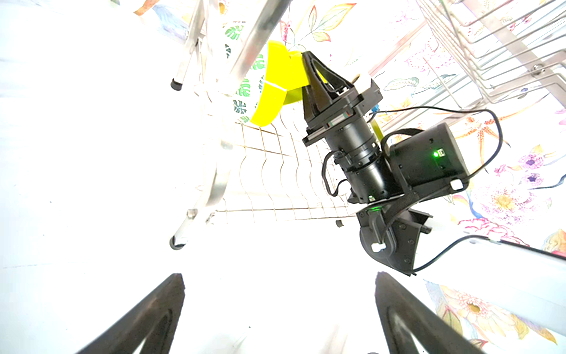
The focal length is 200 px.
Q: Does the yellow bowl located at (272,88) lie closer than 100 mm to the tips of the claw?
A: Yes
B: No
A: B: No
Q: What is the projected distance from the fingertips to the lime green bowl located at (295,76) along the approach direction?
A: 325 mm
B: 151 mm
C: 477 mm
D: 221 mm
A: D: 221 mm
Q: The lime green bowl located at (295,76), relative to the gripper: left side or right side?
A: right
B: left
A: A: right
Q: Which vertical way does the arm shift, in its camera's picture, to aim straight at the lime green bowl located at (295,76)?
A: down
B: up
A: B: up
